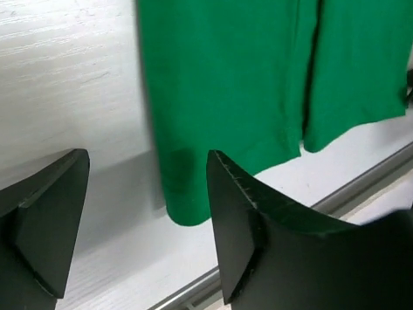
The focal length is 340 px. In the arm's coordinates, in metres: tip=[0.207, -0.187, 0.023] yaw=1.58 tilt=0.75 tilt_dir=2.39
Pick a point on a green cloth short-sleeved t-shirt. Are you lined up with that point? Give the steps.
Green cloth short-sleeved t-shirt: pixel (234, 36)
Where the gripper would land if lowered vertically: (130, 145)
Error right in the picture ≈ 0.058 m
Error up in the picture ≈ 0.046 m
Picture right, in the arm's axes = (cos(yaw), sin(yaw)) = (cos(1.58), sin(1.58)) = (-0.009, 1.000)
Picture up, in the arm's axes = (-sin(yaw), cos(yaw)) = (-1.000, -0.009)
Move = error right × picture right + error up × picture up = 0.058 × (-0.009, 1.000) + 0.046 × (-1.000, -0.009) = (-0.047, 0.058) m
Target = tip + move = (0.207, -0.187) + (-0.047, 0.058) = (0.160, -0.129) m
Distance to move = √((-0.047)² + 0.058²) = 0.075 m
Lined up (within 0.02 m)? 0.075 ≥ 0.02, so no
